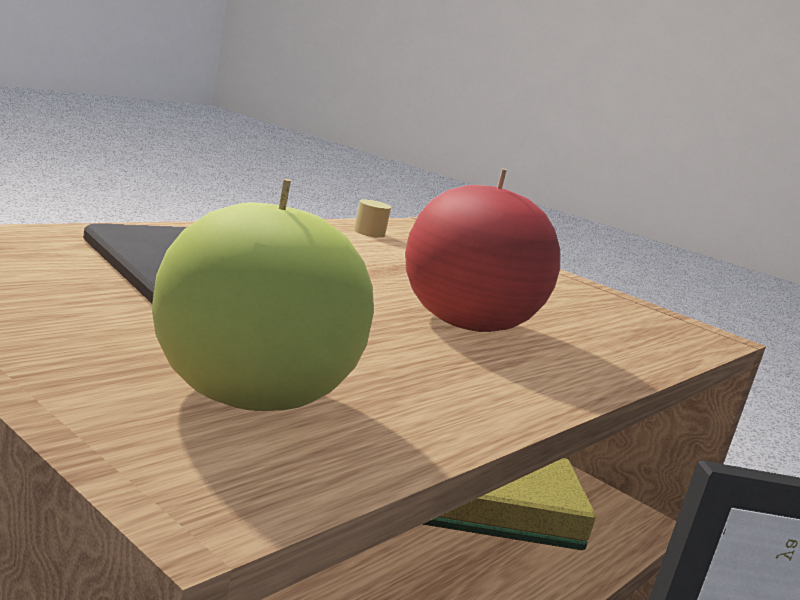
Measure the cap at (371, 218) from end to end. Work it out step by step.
True size: about 2.5 cm
Opposite edges: (369, 235), (375, 201)
Size in the image = sqrt((375 - 369)^2 + (235 - 201)^2) = 35 px
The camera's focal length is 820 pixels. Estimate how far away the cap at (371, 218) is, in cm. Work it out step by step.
Distance from the camera = focal length * true size / size in the image = 820 * 2.5 / 35 = 58.6 cm
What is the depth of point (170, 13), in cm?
449.3
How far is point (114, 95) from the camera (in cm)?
437.6
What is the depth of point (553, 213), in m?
3.704
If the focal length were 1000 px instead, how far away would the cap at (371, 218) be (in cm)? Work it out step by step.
Distance from the camera = focal length * true size / size in the image = 1000 * 2.5 / 35 = 71.4 cm
